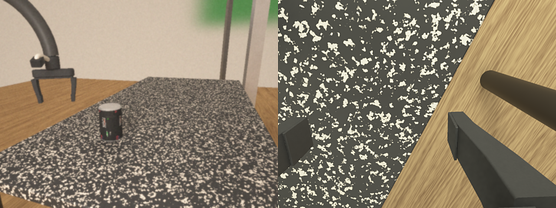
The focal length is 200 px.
closest to cam between the spot at pixel column 443, row 115 and the spot at pixel column 420, row 87? spot at pixel column 420, row 87
Find the depth of the spot at pixel column 413, row 92. [cm] 24.2
Guess how far the spot at pixel column 534, row 52 is from the lens. [cm] 87.4
The spot at pixel column 316, row 153 and the spot at pixel column 376, row 48: which is further from the camera? spot at pixel column 316, row 153
What distance separates the spot at pixel column 376, row 48 from the spot at pixel column 316, row 153? [cm] 16.3
How much is the distance from the spot at pixel column 357, row 110 to the spot at pixel column 413, row 92? [cm] 7.4
